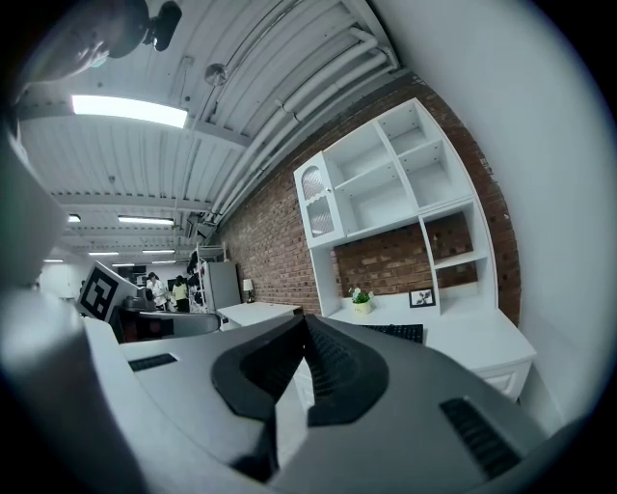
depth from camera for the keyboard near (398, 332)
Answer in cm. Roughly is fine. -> It's roughly 48 centimetres from the lens.
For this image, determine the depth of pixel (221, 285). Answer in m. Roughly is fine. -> That's 2.30 metres.
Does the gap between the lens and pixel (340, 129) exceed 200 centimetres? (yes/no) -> no
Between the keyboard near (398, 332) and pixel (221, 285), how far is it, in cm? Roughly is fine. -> I'd say 267 centimetres.
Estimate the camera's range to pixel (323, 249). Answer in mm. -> It's 1135 millimetres away.
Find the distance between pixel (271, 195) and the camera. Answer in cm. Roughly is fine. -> Maybe 190 centimetres.
